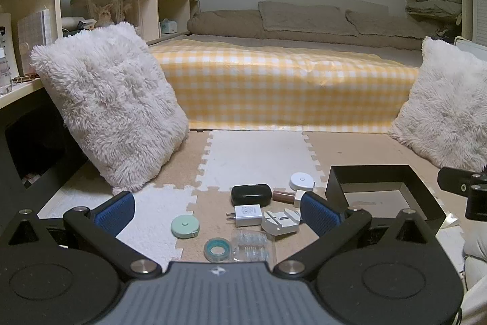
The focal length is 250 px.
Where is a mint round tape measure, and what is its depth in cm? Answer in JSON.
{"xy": [185, 226], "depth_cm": 41.0}
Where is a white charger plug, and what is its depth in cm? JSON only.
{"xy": [247, 215], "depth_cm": 41.7}
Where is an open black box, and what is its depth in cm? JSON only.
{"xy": [383, 192], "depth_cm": 45.4}
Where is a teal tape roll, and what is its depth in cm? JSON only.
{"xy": [216, 249], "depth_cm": 37.4}
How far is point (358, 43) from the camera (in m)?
1.555
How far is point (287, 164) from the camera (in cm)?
59.5
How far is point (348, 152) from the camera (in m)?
0.625
